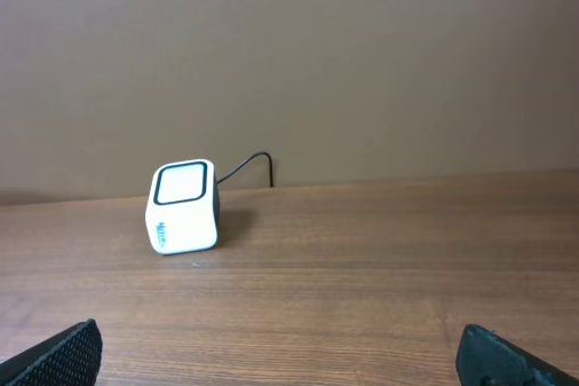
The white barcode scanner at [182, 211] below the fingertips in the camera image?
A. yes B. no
B.

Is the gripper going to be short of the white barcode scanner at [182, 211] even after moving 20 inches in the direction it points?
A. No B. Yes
A.

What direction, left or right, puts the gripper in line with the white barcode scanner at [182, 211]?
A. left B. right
A.

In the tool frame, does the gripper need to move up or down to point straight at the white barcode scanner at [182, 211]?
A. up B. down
B.

